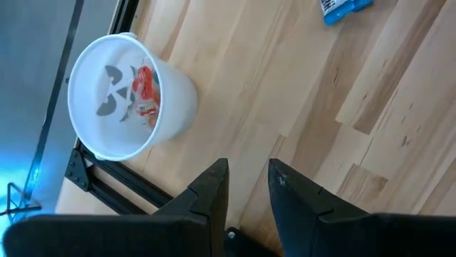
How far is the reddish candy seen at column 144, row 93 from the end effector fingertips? The reddish candy seen at column 144, row 93 is located 254 mm from the end effector's fingertips.
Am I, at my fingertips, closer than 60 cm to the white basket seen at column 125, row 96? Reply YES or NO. YES.
